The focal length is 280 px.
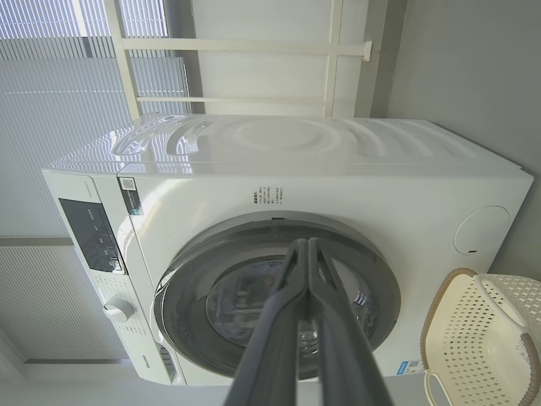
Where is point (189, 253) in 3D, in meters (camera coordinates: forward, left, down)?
(0.431, 0.121, 0.076)

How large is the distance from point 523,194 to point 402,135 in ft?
0.784

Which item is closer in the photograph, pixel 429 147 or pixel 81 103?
pixel 429 147

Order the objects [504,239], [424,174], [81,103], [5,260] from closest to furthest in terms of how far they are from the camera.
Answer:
[424,174] < [504,239] < [81,103] < [5,260]

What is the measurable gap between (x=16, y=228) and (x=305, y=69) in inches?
63.40

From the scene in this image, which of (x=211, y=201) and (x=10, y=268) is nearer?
(x=211, y=201)

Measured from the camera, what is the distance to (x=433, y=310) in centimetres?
54.3

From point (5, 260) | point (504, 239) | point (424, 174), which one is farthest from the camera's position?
point (5, 260)

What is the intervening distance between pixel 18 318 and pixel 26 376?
1.570 feet

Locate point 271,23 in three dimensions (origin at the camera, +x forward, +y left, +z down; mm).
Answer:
(1013, -3, -662)

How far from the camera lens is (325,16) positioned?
39.29 inches

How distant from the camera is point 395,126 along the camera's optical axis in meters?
0.597

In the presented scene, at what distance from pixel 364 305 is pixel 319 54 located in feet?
3.035

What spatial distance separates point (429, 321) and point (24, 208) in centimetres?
177.3

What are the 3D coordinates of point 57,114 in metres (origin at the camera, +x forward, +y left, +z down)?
(1.218, 0.891, -0.371)

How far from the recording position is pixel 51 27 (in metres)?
1.071

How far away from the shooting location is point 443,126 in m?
0.690

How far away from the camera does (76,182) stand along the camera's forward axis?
0.427m

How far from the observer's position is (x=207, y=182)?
415 mm

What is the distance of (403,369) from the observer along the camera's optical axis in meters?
0.694

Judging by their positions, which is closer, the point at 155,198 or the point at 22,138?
the point at 155,198

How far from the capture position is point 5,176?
4.401ft

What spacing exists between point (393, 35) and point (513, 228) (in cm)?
78.8
